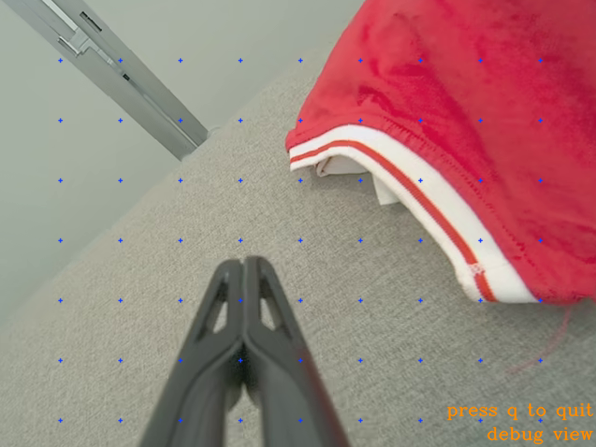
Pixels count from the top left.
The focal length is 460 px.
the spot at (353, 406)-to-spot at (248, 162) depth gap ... 14.6 cm
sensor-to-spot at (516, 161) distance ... 16.4 cm
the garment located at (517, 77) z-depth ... 16.9 cm
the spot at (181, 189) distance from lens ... 36.2 cm
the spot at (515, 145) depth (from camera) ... 16.5 cm
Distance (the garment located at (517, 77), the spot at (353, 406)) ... 13.2 cm
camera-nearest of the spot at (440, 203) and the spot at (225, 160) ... the spot at (440, 203)
